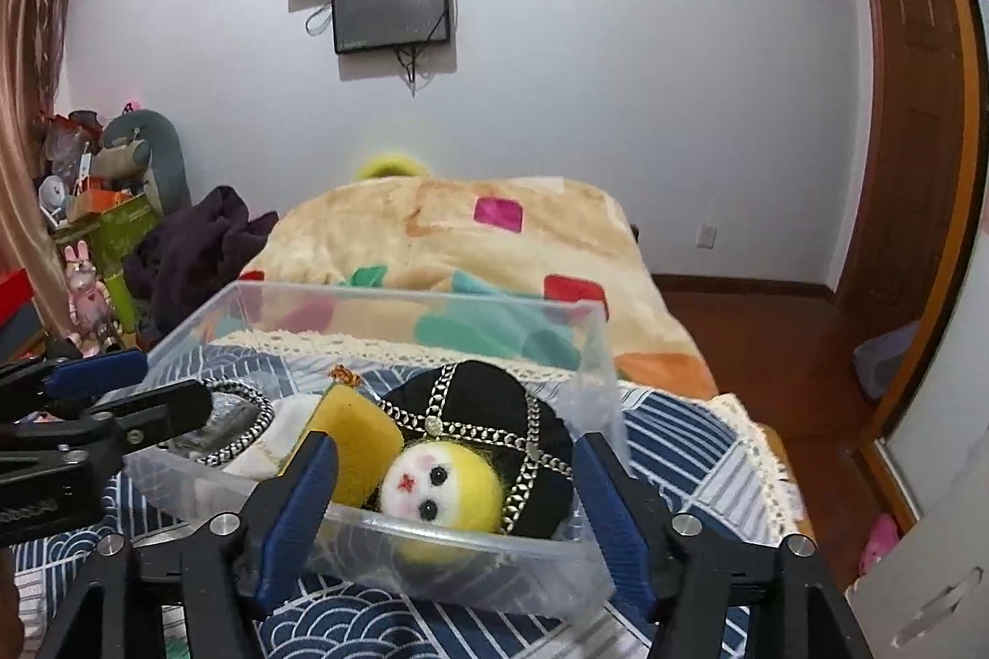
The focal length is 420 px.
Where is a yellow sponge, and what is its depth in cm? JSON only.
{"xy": [367, 437], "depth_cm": 15.6}
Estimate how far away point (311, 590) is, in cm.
16.4
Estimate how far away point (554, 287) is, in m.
0.546
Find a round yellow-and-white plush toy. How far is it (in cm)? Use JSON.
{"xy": [439, 483], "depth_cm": 14.4}
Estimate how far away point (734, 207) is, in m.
1.400
